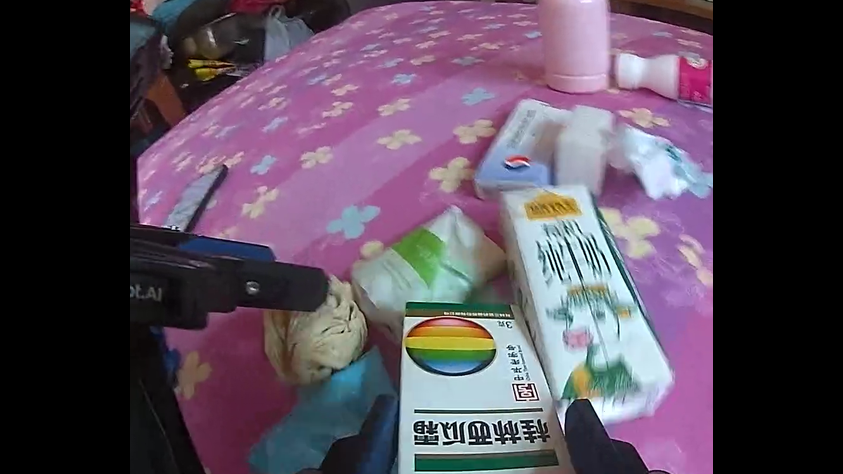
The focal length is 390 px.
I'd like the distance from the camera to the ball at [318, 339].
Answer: approx. 163 mm
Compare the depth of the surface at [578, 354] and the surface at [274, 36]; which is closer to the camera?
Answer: the surface at [578, 354]
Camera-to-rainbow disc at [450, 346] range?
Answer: approx. 133 mm
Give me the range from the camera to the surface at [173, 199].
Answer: approx. 462 mm
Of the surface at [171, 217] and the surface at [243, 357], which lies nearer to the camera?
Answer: the surface at [243, 357]
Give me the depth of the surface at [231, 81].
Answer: approx. 1312 mm
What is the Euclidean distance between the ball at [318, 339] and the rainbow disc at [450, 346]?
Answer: approx. 64 mm
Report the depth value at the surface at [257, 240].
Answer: approx. 307 mm
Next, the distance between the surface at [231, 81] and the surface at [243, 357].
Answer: approx. 1444 mm
